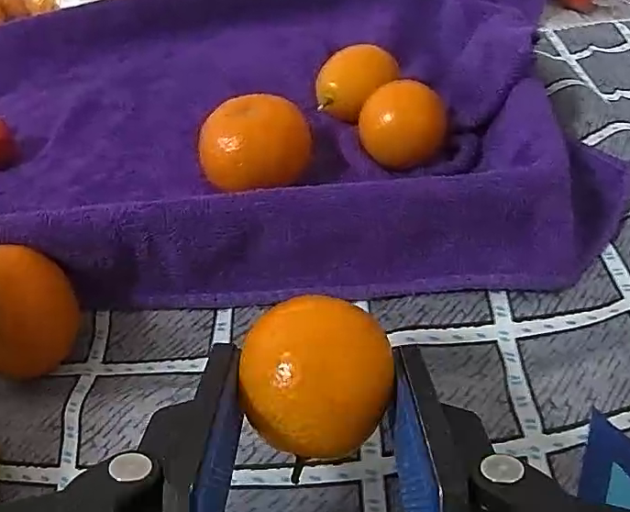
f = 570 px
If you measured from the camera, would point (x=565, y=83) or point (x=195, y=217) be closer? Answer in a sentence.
Checking point (x=565, y=83) against point (x=195, y=217), the one with less depth is point (x=195, y=217).
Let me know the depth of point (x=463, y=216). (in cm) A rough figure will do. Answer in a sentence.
Along the camera's viewing axis, point (x=463, y=216) is 15 cm out.
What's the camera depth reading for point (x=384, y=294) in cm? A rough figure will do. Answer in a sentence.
Point (x=384, y=294) is at a depth of 17 cm.
